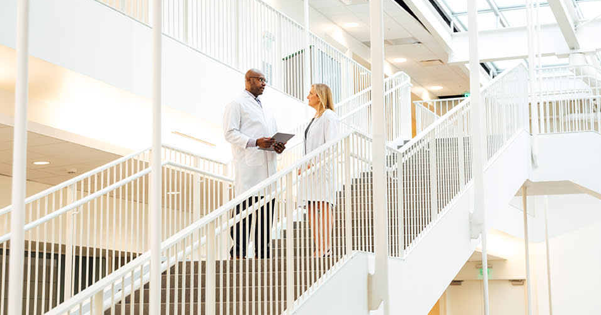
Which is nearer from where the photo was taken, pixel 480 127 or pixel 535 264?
pixel 480 127

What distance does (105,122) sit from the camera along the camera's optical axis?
31.7ft

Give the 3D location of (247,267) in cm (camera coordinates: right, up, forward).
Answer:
(-34, -69, 477)

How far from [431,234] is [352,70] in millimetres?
8926

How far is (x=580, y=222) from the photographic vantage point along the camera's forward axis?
61.7ft

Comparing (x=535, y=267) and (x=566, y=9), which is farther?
(x=535, y=267)

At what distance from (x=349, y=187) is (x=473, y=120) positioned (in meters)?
2.62

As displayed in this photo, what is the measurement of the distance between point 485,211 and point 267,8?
5.13m

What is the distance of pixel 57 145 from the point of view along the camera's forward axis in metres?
9.05

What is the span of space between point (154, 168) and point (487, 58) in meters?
15.4

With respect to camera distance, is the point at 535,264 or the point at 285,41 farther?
the point at 535,264

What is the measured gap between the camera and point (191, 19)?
32.5ft

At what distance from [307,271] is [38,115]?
15.2 feet

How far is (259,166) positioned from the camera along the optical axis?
261 inches

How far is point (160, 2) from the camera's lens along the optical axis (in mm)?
2894

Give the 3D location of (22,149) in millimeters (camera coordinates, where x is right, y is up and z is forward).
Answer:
(-879, 24, 2360)

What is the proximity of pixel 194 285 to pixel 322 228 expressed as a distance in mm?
1203

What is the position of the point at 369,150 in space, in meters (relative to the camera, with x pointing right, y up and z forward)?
(0.62, 0.06, 6.77)

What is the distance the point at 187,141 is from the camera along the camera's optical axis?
10658 mm

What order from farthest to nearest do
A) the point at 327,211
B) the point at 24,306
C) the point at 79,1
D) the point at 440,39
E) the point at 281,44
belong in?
the point at 440,39, the point at 281,44, the point at 24,306, the point at 79,1, the point at 327,211

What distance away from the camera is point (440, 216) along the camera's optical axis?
24.4 ft

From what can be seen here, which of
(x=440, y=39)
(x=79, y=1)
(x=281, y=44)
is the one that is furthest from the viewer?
(x=440, y=39)

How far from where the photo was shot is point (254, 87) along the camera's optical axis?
22.4 ft
